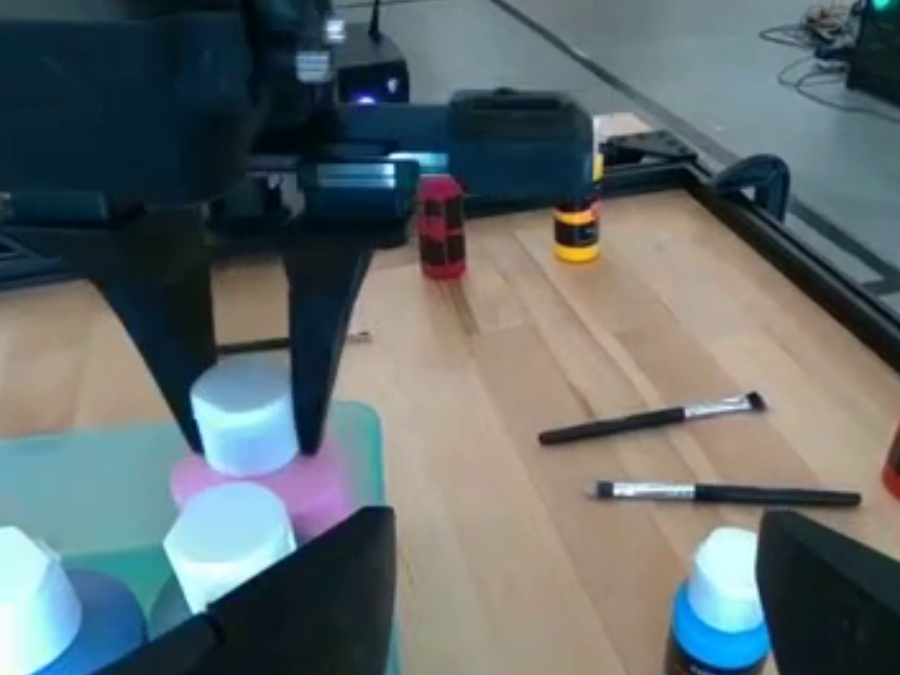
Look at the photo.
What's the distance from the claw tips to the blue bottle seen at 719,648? Approximately 176 millimetres
